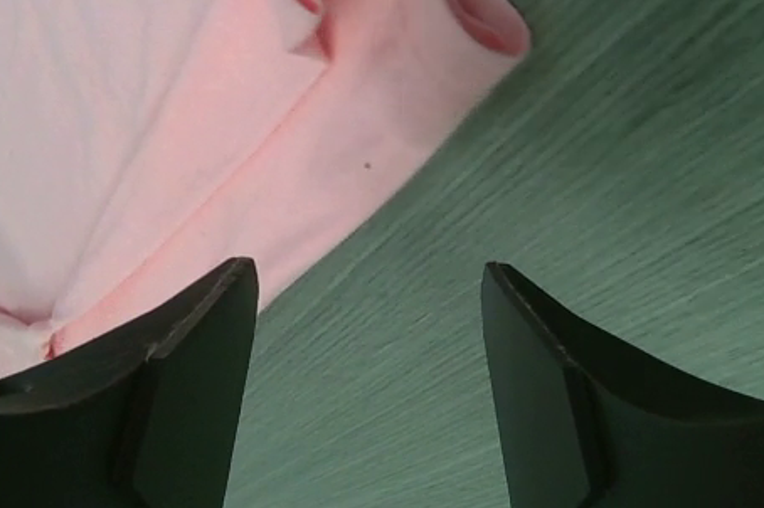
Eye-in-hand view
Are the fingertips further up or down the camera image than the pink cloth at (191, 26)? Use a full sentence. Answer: The fingertips are further down in the camera image.
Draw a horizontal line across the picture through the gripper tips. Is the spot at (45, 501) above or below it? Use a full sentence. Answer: The spot at (45, 501) appears below the gripper tips in the picture.
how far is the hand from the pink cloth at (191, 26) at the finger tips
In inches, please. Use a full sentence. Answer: Measured at the fingertips, my distance to the pink cloth is 6.1 inches.
